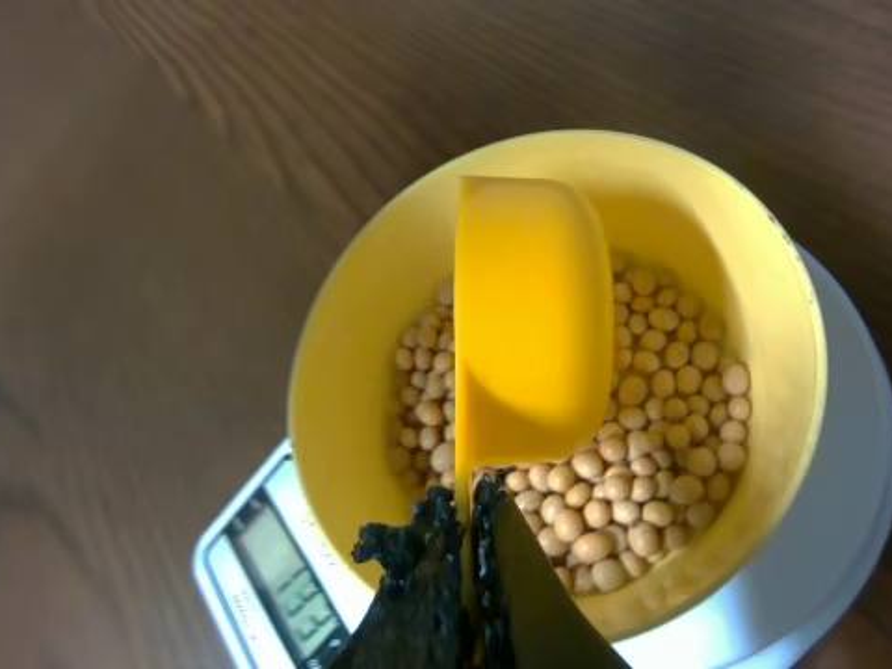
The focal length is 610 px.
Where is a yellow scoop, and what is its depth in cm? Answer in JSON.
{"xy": [532, 248], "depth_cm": 10.9}
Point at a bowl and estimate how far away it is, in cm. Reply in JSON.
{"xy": [688, 223], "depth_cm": 14.3}
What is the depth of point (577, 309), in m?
0.108
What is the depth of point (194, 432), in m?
0.272
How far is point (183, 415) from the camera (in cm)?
27.9
